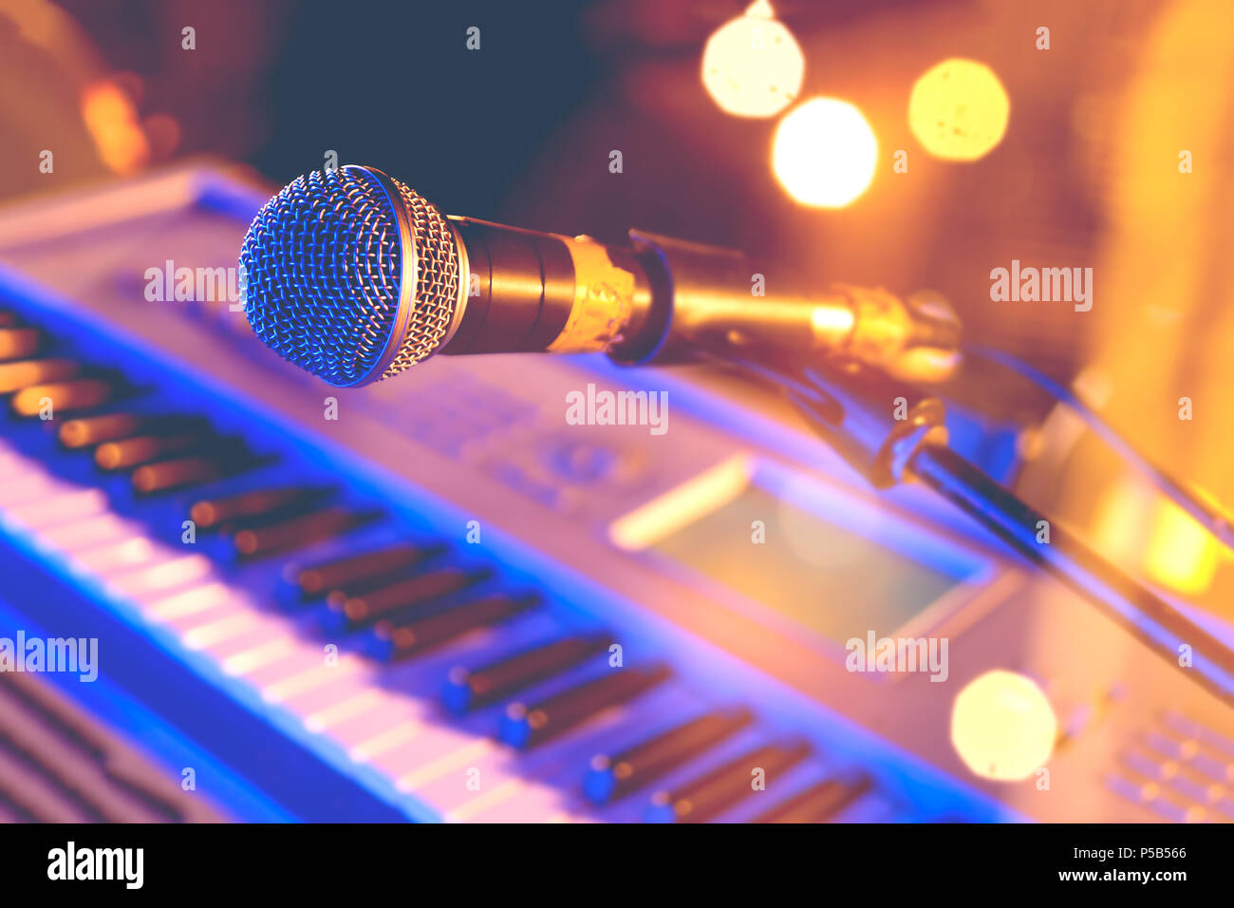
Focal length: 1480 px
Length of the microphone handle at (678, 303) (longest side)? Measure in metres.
Roughly 0.119 metres.
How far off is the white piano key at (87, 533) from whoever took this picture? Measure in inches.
23.0 inches, roughly.
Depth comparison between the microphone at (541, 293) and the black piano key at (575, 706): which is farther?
I'd go with the black piano key.
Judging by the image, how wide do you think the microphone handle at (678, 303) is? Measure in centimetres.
I'd put it at 3.0 centimetres.
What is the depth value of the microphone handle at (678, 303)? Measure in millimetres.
The microphone handle at (678, 303) sits about 353 millimetres away.
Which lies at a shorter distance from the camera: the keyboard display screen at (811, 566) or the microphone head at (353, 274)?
The nearer one is the microphone head.
